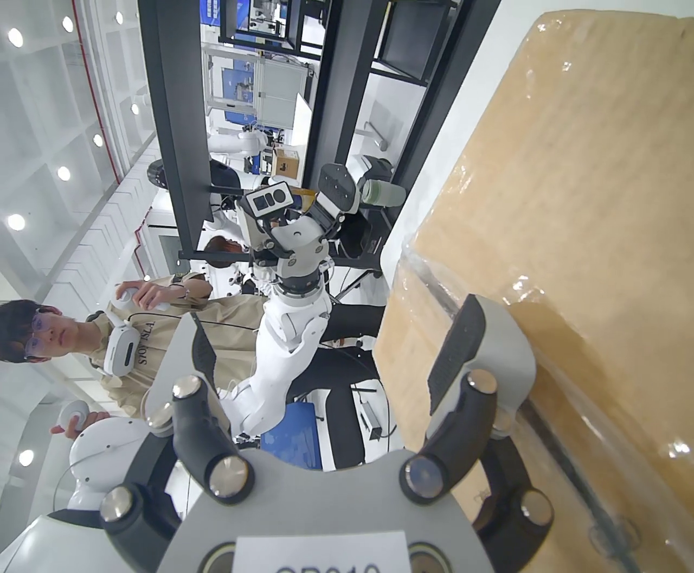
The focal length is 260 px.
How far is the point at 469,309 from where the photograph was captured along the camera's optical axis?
0.09 metres

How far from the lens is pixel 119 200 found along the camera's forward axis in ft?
12.71

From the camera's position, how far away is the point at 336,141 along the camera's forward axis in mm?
543

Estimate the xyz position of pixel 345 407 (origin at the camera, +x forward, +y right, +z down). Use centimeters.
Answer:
(110.1, 3.9, 49.9)

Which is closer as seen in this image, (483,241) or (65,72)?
(483,241)

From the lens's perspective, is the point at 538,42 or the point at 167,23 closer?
the point at 538,42

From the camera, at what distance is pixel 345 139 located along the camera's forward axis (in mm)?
514

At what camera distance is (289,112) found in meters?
2.96

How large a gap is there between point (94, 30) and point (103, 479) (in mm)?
5445

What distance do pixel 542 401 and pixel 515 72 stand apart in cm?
13.4

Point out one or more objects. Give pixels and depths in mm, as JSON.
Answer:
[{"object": "box", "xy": [569, 207], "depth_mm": 84}]

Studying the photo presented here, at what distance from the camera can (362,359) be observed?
0.93m

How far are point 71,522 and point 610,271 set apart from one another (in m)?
0.59

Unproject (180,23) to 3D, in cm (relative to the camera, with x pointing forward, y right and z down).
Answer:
(41.0, -26.6, -46.0)

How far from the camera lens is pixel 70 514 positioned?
33.2cm

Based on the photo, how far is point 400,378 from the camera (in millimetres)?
192

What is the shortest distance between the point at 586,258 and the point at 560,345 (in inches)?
1.18
